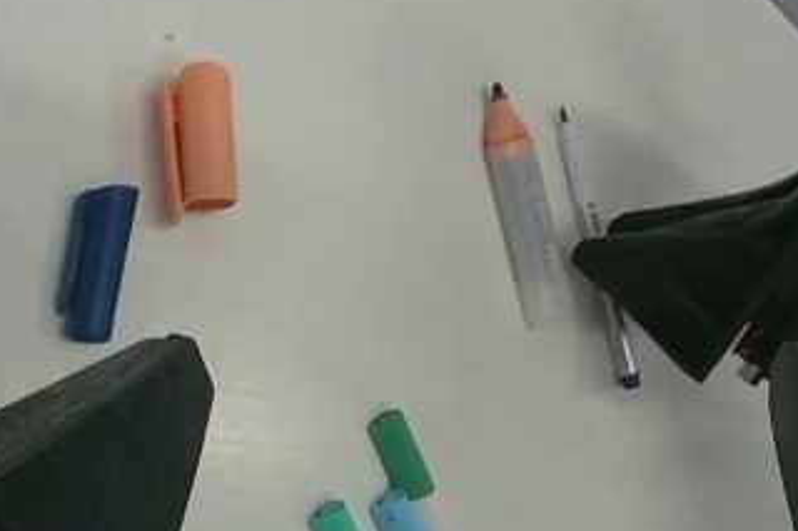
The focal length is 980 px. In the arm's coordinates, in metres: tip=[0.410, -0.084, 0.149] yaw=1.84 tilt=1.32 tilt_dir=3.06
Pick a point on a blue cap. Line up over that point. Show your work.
Blue cap: pixel (400, 522)
Going straight down, the gripper lands at: (15, 404)
Gap right in the picture ≈ 0.130 m
Gap up in the picture ≈ -0.028 m
Picture right, in the arm's axes = (cos(yaw), sin(yaw)) = (cos(1.84), sin(1.84)) = (-0.266, 0.964)
Picture up, in the arm's axes = (-sin(yaw), cos(yaw)) = (-0.964, -0.266)
Move = gap right · picture right + gap up · picture up = 0.130 · (-0.266, 0.964) + (-0.028) · (-0.964, -0.266) = (-0.008, 0.133) m
Goal = tip + move = (0.410, -0.084) + (-0.008, 0.133) = (0.402, 0.049) m
Length of the move = √((-0.008)² + 0.133²) = 0.133 m
Lined up to begin with (within 0.02 m)? 0.133 ≥ 0.02, so no
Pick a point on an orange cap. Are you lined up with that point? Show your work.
Orange cap: pixel (195, 110)
Going straight down, the gripper lands at: (15, 404)
Gap right in the picture ≈ 0.030 m
Gap up in the picture ≈ 0.082 m
Picture right, in the arm's axes = (cos(yaw), sin(yaw)) = (cos(1.84), sin(1.84)) = (-0.266, 0.964)
Picture up, in the arm's axes = (-sin(yaw), cos(yaw)) = (-0.964, -0.266)
Move = gap right · picture right + gap up · picture up = 0.030 · (-0.266, 0.964) + 0.082 · (-0.964, -0.266) = (-0.087, 0.007) m
Goal = tip + move = (0.410, -0.084) + (-0.087, 0.007) = (0.323, -0.077) m
Length of the move = √((-0.087)² + 0.007²) = 0.087 m
Lined up (within 0.02 m)? 0.087 ≥ 0.02, so no
